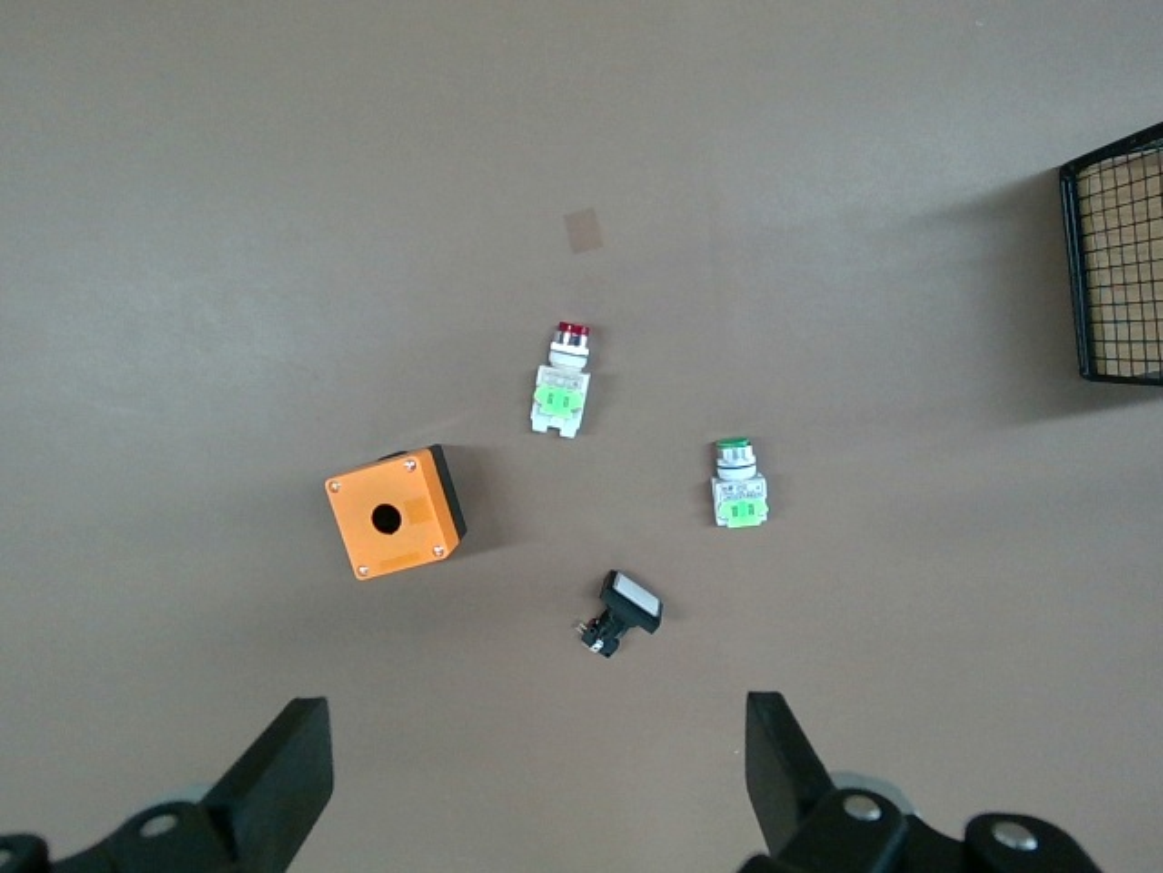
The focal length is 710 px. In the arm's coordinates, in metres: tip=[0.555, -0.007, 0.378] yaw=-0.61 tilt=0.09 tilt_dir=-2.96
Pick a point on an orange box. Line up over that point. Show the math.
Orange box: at (397, 508)
Where the gripper would land: (606, 449)
Offset right in the picture ≈ -0.149 m
Offset up in the picture ≈ -0.033 m
Picture right, in the arm's axes = (cos(yaw), sin(yaw)) = (cos(-0.61), sin(-0.61)) = (0.820, -0.573)
Picture up, in the arm's axes = (-sin(yaw), cos(yaw)) = (0.573, 0.820)
Move = offset right × picture right + offset up × picture up = -0.149 × (0.820, -0.573) + (-0.033) × (0.573, 0.820) = (-0.141, 0.058) m
Target = tip + move = (0.555, -0.007) + (-0.141, 0.058) = (0.414, 0.051) m
Length of the move = √((-0.141)² + 0.058²) = 0.152 m
Lined up to begin with (within 0.02 m)? 0.152 ≥ 0.02, so no
